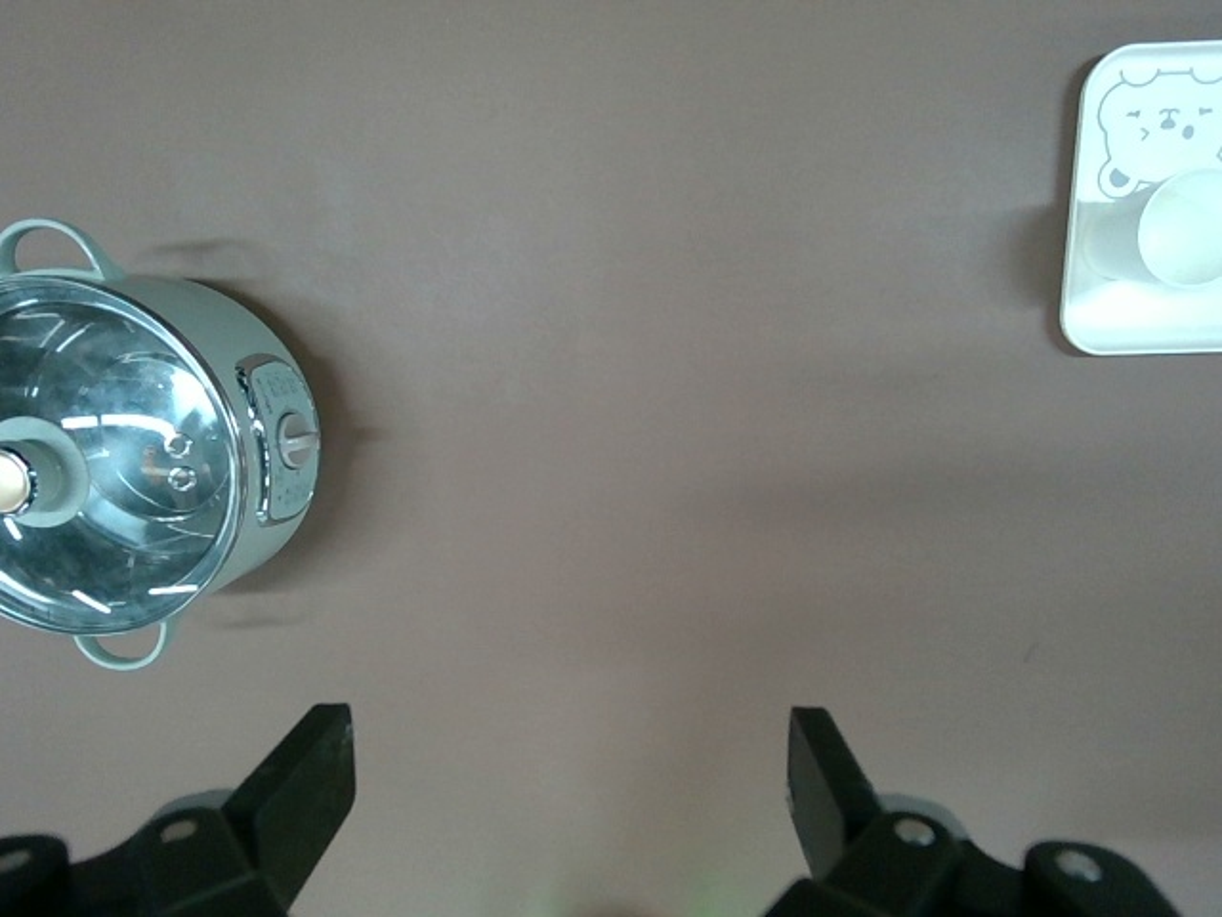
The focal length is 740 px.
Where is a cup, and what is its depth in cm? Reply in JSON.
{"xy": [1184, 226], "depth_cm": 52.5}
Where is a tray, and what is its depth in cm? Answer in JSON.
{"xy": [1117, 306], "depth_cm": 56.4}
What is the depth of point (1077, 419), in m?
0.59
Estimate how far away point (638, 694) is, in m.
0.65
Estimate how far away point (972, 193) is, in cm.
56.0
